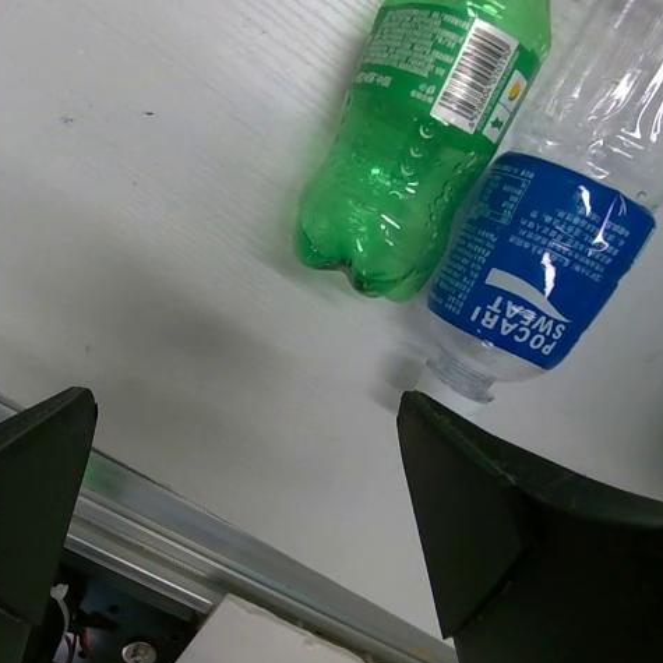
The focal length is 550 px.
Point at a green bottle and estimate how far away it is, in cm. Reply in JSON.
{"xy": [448, 66], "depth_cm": 17.3}
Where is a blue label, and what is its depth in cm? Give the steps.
Position in the image: (550, 237)
Edge pixels: (498, 346), (583, 176)
Apparent size = sqrt((583 - 498)^2 + (346 - 176)^2) = 190 px
Real size ≈ 6.7 cm
Depth = focal length * real size / apparent size = 550 * 6.7 / 190 = 19.4 cm
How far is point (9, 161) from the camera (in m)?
0.240
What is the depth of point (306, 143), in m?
0.239
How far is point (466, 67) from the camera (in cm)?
17.3
